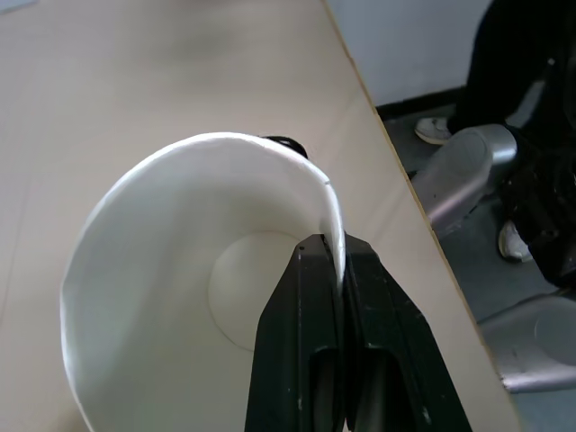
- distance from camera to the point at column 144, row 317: 11 centimeters.
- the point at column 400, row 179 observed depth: 33 centimeters.
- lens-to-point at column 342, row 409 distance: 6 centimeters.
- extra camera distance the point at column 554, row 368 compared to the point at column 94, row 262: 28 centimeters.
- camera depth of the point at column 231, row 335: 14 centimeters.
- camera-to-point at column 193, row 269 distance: 13 centimeters.
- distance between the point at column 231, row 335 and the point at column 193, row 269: 3 centimeters.
